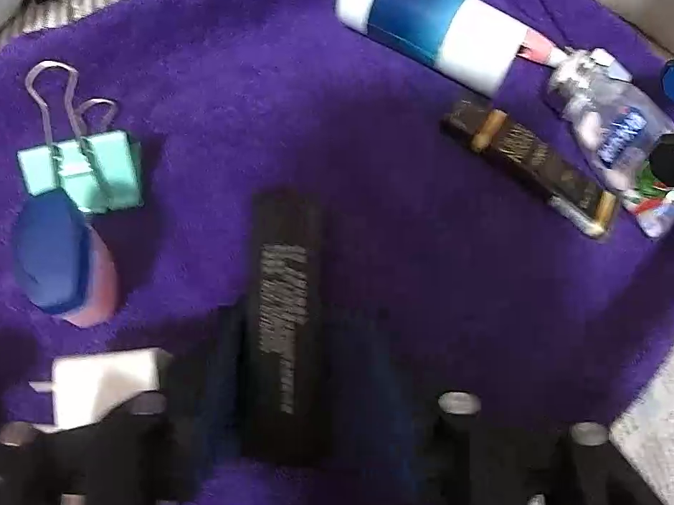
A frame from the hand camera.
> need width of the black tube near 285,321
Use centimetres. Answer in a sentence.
Edge to edge, the black tube near 285,321 spans 2.2cm.
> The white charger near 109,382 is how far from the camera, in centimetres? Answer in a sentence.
In this image, the depth of the white charger near 109,382 is roughly 9.4cm.
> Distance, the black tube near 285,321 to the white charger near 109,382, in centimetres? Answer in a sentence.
Measured in 3D, the distance from the black tube near 285,321 to the white charger near 109,382 is 5.0cm.
